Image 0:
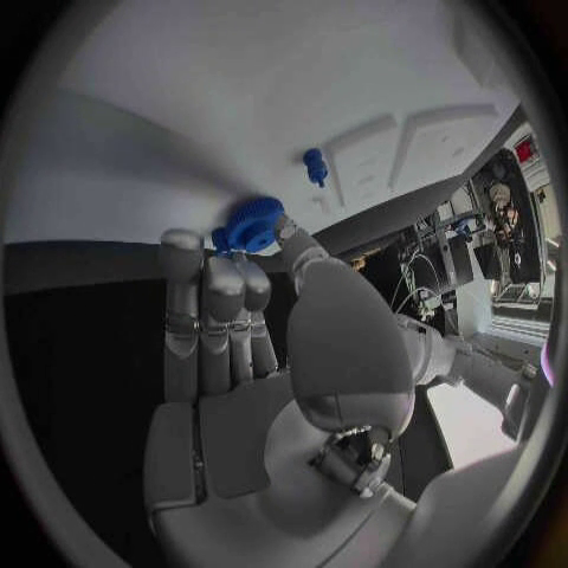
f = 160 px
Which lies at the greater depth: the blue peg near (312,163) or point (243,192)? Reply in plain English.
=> Of the blue peg near (312,163) and point (243,192), the one sitting further away is point (243,192).
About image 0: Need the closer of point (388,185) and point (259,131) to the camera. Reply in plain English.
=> Between point (388,185) and point (259,131), the lens is nearest to point (259,131).
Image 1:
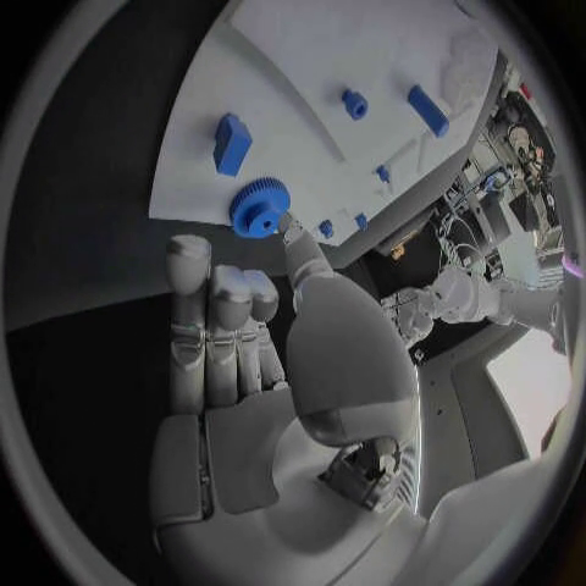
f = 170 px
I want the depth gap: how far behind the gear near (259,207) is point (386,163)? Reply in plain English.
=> Along the depth axis, point (386,163) lies beyond the gear near (259,207) by 39 mm.
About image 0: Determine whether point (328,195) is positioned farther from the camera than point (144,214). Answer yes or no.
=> yes
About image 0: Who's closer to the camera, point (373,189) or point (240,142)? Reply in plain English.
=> Between point (373,189) and point (240,142), the lens is nearest to point (240,142).
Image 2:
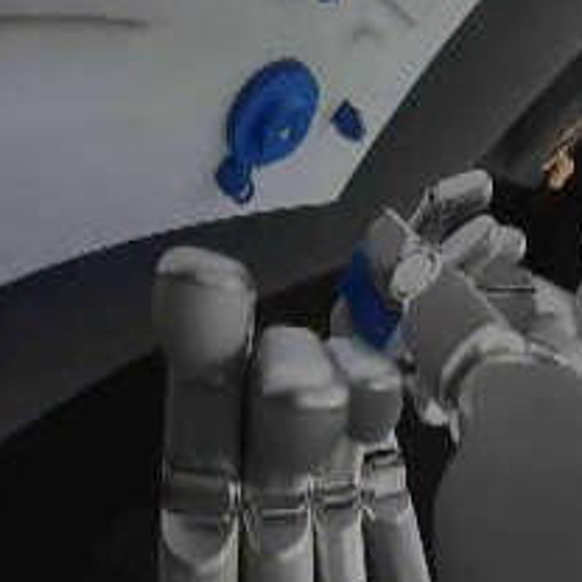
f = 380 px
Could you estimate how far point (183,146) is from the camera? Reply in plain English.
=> The depth of point (183,146) is 214 mm.
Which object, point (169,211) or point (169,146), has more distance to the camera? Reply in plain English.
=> Ranking point (169,211) and point (169,146) by depth, the farther comes out as point (169,211).
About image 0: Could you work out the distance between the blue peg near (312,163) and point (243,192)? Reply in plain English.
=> The estimated distance from point (243,192) to the blue peg near (312,163) is 56 mm.
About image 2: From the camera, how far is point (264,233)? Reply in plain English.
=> Measured from the camera, point (264,233) is 355 mm away.
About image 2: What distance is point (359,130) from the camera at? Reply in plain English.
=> Relative to the camera, point (359,130) sits at a depth of 278 mm.
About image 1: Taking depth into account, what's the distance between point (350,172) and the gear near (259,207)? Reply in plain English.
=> The real-world distance between point (350,172) and the gear near (259,207) is approximately 119 mm.
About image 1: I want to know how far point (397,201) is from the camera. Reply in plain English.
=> The estimated depth of point (397,201) from the camera is 332 mm.
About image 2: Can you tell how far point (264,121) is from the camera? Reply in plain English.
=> Point (264,121) lies at roughly 222 mm from the camera.
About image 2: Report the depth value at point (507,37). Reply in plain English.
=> Point (507,37) is at a depth of 349 mm.
